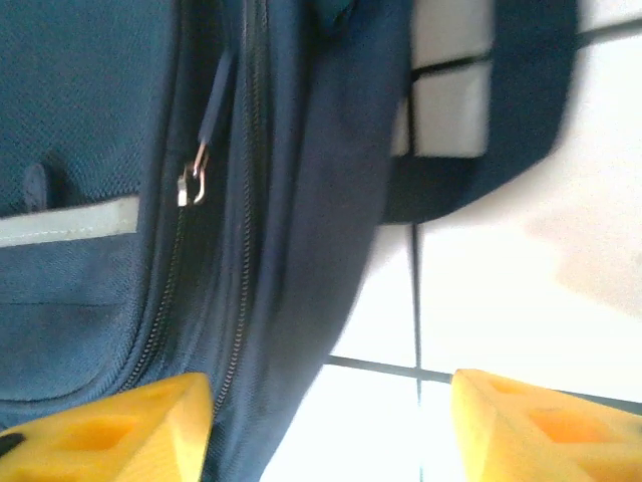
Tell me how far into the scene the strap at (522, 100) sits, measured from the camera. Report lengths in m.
Approximately 0.110 metres.

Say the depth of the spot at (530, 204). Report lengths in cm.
Approximately 11.4 centimetres.

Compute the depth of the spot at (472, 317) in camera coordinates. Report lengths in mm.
Approximately 126 millimetres.

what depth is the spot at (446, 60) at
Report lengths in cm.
Approximately 12.1 centimetres.

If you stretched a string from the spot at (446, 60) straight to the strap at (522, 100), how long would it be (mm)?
Approximately 26 millimetres.

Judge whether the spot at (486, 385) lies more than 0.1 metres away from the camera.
No.

